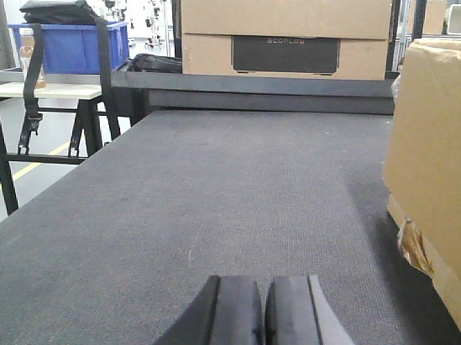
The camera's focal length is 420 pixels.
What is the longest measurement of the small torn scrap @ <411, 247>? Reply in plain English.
46 millimeters.

